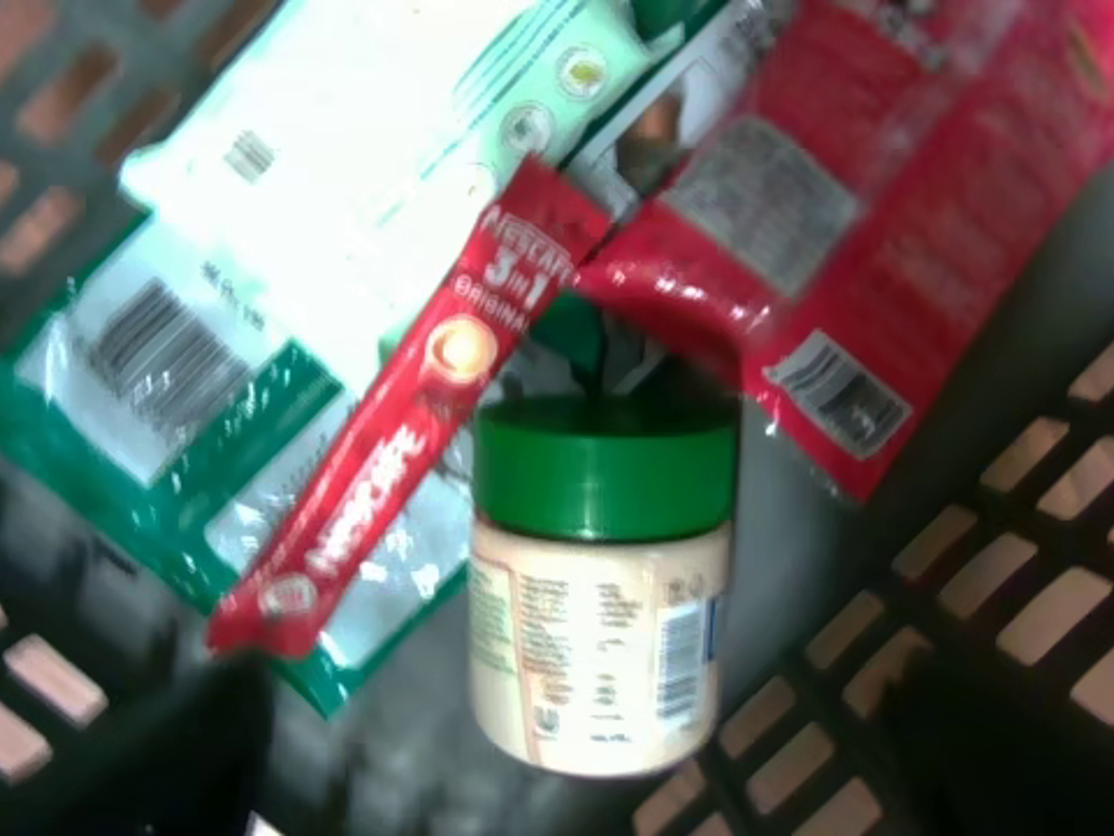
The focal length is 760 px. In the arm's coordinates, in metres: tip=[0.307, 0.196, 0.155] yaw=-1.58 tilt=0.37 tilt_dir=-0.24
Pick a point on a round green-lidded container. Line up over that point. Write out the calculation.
Round green-lidded container: pixel (606, 472)
Spot straight below the gripper: (540, 539)
Error right in the picture ~ 0.014 m
Error up in the picture ~ 0.016 m
Picture right, in the arm's axes = (cos(yaw), sin(yaw)) = (cos(-1.58), sin(-1.58)) = (-0.009, -1.000)
Picture up, in the arm's axes = (-sin(yaw), cos(yaw)) = (1.000, -0.009)
Move = error right * picture right + error up * picture up = 0.014 * (-0.009, -1.000) + 0.016 * (1.000, -0.009) = (0.016, -0.014) m
Target = tip + move = (0.307, 0.196) + (0.016, -0.014) = (0.323, 0.182) m
Length of the move = sqrt(0.016**2 + (-0.014)**2) = 0.021 m
Lined up before the move (within 0.02 m)? 0.021 >= 0.02, so no
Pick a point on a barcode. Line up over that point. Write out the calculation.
Barcode: pixel (843, 398)
Spot straight below the gripper: (540, 539)
Error right in the picture ~ 0.087 m
Error up in the picture ~ 0.029 m
Picture right, in the arm's axes = (cos(yaw), sin(yaw)) = (cos(-1.58), sin(-1.58)) = (-0.009, -1.000)
Picture up, in the arm's axes = (-sin(yaw), cos(yaw)) = (1.000, -0.009)
Move = error right * picture right + error up * picture up = 0.087 * (-0.009, -1.000) + 0.029 * (1.000, -0.009) = (0.028, -0.087) m
Target = tip + move = (0.307, 0.196) + (0.028, -0.087) = (0.335, 0.109) m
Length of the move = sqrt(0.028**2 + (-0.087)**2) = 0.091 m
Lined up before the move (within 0.02 m)? 0.091 >= 0.02, so no
